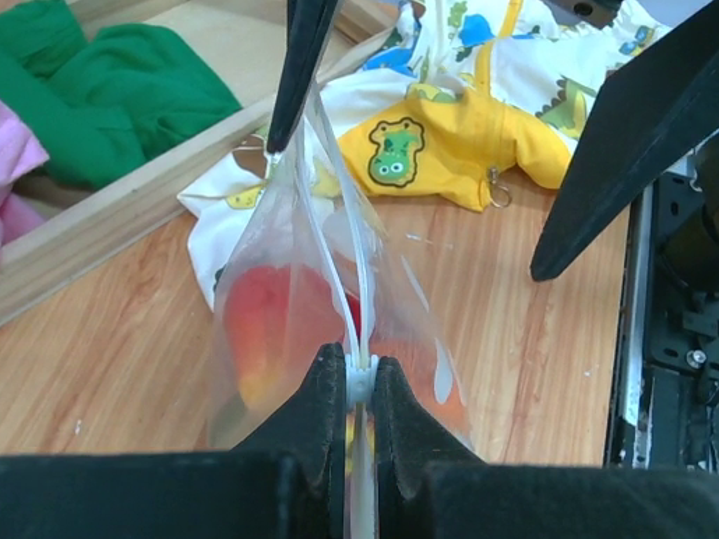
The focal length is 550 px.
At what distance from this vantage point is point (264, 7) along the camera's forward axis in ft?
1.951

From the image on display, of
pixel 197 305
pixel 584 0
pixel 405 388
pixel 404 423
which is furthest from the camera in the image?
pixel 197 305

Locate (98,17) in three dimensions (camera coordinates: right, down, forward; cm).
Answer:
(-25.0, -24.1, 53.1)

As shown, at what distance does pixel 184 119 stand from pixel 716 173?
388mm

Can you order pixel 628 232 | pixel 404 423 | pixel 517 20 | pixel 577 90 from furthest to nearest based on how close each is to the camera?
pixel 517 20, pixel 628 232, pixel 577 90, pixel 404 423

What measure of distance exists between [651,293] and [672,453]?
0.417 feet

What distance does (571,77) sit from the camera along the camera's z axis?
467 mm

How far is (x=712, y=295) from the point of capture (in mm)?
432

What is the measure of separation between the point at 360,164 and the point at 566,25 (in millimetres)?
263

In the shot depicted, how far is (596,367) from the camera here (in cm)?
41.3

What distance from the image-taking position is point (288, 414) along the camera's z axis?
0.317ft

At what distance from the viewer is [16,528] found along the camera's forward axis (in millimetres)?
30

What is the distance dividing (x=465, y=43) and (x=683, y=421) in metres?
0.383

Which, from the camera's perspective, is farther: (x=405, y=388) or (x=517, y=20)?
(x=517, y=20)

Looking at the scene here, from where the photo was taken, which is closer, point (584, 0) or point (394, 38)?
point (584, 0)

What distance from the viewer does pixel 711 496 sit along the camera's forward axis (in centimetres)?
3.2

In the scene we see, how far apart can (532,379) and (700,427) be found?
12.7 centimetres

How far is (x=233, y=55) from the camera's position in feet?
1.815

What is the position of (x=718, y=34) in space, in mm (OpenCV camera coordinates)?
(87, -57, 132)

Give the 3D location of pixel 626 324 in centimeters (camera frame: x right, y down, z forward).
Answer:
(21.5, 4.5, 43.4)

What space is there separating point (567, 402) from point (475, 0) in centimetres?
39.7

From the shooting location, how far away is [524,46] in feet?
1.581

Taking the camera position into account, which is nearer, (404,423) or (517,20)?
(404,423)
